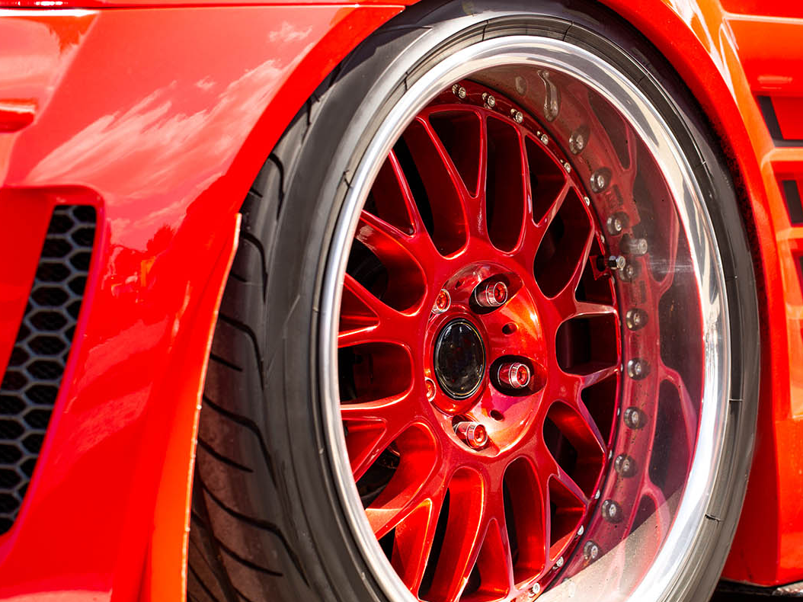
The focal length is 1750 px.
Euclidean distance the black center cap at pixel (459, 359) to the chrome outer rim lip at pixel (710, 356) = 0.7 ft.
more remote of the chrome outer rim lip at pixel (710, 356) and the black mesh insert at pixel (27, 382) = The chrome outer rim lip.
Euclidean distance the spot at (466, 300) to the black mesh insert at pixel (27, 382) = 1.4 ft.
